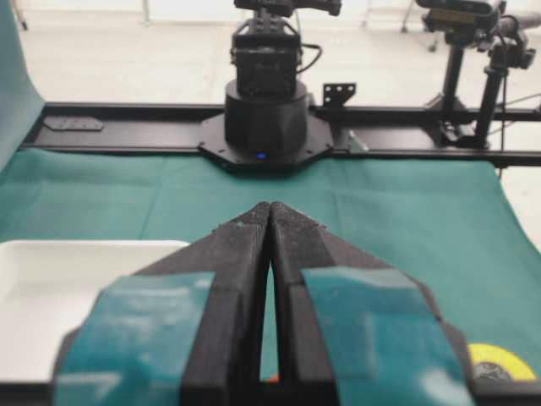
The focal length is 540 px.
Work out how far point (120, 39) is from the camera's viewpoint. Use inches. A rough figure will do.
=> around 151in
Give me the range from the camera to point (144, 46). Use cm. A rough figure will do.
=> around 369cm
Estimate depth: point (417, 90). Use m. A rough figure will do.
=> around 2.98m
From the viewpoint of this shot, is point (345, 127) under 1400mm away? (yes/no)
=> yes
